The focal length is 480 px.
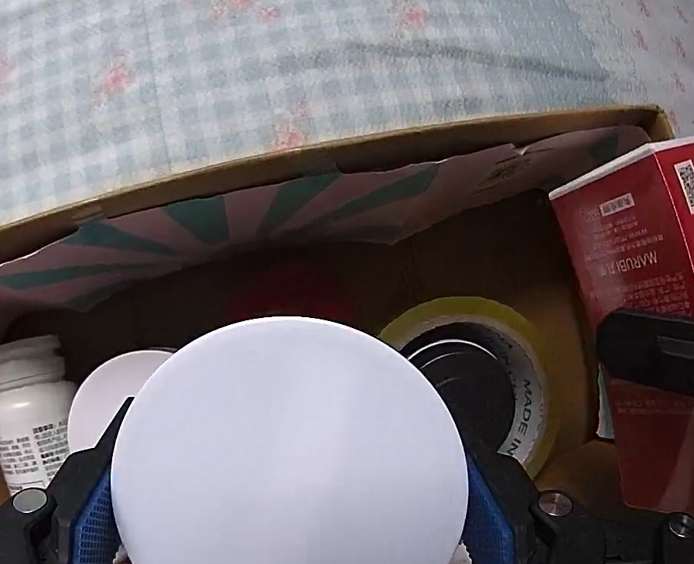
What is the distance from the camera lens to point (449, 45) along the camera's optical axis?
0.227 meters

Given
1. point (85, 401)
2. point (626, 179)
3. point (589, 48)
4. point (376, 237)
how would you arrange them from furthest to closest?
point (589, 48) → point (376, 237) → point (85, 401) → point (626, 179)

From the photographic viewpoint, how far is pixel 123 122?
0.206 m

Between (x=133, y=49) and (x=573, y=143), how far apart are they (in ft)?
0.694

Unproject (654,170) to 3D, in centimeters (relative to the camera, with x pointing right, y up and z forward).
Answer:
(7.4, 2.7, 9.4)

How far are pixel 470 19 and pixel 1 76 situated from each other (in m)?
0.266

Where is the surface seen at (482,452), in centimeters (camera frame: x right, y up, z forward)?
(2.9, -3.5, 9.2)

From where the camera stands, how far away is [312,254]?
0.208 meters

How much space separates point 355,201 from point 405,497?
101mm

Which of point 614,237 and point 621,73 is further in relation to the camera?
point 621,73

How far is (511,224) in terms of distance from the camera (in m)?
0.222

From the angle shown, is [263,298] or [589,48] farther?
[589,48]

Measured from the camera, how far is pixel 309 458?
78mm

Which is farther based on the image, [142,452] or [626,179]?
[626,179]

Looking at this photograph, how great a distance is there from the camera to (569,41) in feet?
0.780

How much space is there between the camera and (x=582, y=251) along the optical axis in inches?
4.73

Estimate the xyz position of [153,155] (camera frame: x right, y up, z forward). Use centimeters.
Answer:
(-9.0, 6.0, 20.6)

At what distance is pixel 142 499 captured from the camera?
0.241 ft

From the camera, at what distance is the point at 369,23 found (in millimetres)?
223

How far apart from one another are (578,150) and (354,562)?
157 mm

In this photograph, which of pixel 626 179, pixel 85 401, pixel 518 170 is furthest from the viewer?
pixel 518 170

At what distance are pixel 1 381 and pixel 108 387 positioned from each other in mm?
57

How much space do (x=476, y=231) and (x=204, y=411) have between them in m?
0.171
